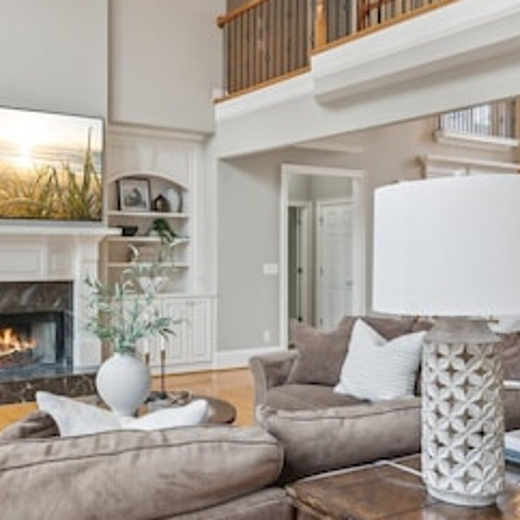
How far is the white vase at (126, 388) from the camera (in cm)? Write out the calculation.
Endpoints: (123, 352), (123, 417)
Physical size ≈ 33.1 cm
Size in the image = 417 - 352 = 65 px
Focal length ≈ 660 px
Depth = focal length * physical size / size in the image = 660 * 33.1 / 65 = 336.1 cm
